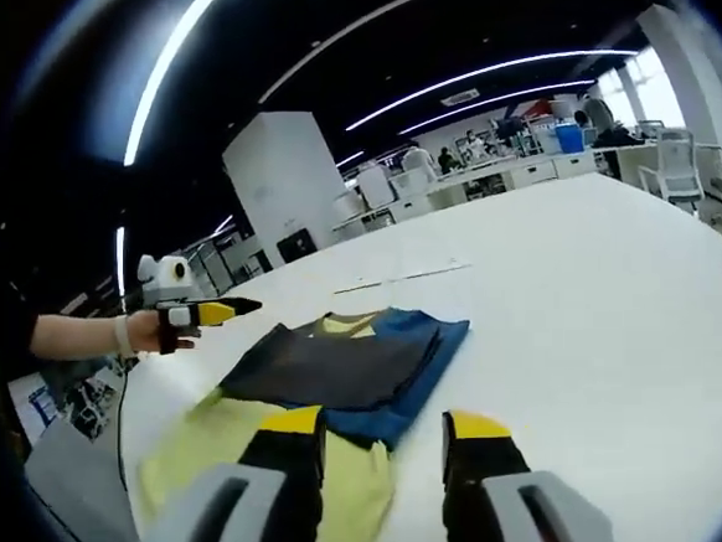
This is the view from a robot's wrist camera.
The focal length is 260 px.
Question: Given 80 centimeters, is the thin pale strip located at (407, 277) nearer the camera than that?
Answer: yes

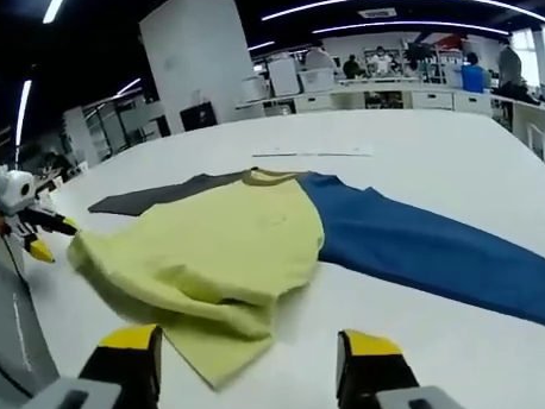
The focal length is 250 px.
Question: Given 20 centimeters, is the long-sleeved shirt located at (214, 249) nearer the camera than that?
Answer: no

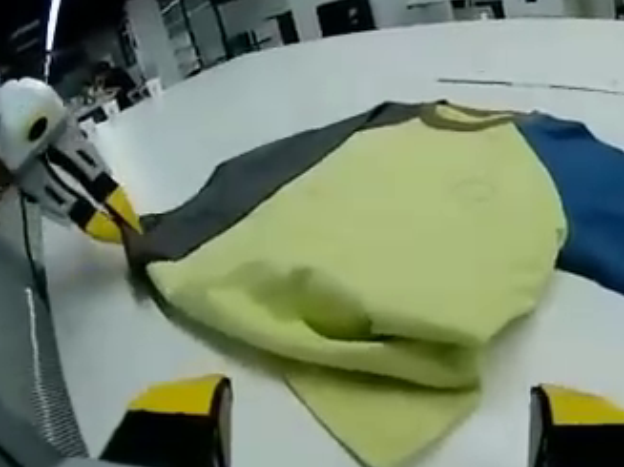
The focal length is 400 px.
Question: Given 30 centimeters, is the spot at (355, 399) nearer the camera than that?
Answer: yes

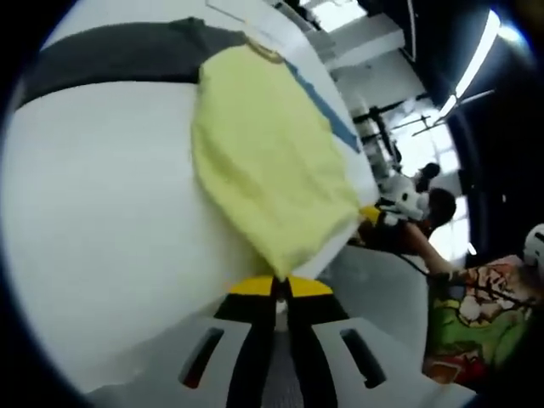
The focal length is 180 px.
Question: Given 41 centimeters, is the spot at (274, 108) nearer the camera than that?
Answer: yes

